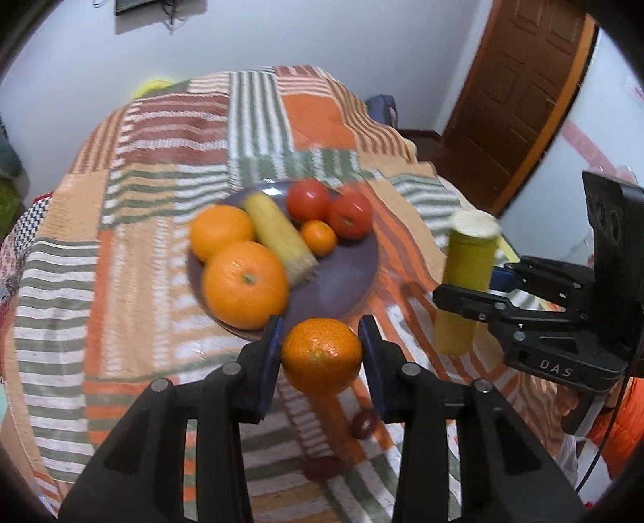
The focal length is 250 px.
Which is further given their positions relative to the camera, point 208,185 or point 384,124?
point 384,124

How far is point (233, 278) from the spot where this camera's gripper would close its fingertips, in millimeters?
70

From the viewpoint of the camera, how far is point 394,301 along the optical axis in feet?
0.709

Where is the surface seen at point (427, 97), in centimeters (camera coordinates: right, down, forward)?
(80.6, -124.5, 148.1)

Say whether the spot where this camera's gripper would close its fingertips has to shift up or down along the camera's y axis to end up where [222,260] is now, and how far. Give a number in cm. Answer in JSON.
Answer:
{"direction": "up", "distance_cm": 3.4}

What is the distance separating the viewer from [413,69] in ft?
3.999

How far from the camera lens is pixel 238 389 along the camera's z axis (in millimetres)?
68

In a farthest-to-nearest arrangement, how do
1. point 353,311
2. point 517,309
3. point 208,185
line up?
point 208,185
point 353,311
point 517,309

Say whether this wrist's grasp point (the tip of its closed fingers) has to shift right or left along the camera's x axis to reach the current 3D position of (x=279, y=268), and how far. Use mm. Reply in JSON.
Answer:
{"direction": "left", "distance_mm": 32}

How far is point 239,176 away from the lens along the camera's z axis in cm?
33.1

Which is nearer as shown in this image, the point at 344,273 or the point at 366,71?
the point at 344,273

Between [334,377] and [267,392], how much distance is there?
2.9 centimetres

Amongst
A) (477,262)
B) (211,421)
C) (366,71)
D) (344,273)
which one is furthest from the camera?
(366,71)

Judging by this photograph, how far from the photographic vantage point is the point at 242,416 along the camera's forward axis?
62 millimetres

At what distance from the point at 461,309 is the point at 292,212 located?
179 millimetres

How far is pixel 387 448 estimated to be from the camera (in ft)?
0.461

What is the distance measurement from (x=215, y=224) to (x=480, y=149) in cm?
204.0

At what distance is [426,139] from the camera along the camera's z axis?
71.70 inches

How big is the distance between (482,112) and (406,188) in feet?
5.956

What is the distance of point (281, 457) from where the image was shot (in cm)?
13.1

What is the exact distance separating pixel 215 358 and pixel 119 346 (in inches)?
4.06

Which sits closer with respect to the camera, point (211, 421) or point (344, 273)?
point (211, 421)

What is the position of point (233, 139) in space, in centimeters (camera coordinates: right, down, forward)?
(-14.3, -19.1, 34.4)

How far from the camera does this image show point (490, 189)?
61.87 inches

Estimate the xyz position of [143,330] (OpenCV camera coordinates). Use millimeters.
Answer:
(-163, 65, 174)

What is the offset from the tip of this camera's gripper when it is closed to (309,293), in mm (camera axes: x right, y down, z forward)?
(-12, -4, 91)

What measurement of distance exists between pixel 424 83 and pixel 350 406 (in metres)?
1.966
